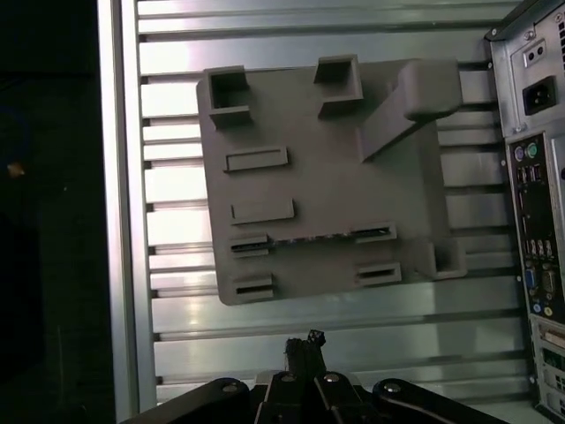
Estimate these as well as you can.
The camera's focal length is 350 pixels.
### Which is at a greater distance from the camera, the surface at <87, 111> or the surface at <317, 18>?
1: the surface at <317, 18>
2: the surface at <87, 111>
2

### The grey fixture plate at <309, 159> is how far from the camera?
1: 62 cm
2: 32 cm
2

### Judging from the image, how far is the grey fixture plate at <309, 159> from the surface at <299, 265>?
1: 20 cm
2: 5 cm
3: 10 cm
3

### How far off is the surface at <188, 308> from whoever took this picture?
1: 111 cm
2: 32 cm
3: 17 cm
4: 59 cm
2

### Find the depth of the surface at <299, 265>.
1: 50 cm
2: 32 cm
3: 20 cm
2

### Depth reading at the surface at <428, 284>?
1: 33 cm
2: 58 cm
1

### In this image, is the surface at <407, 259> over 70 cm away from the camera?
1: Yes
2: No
2

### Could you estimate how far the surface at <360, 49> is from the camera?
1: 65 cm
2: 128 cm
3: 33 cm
3

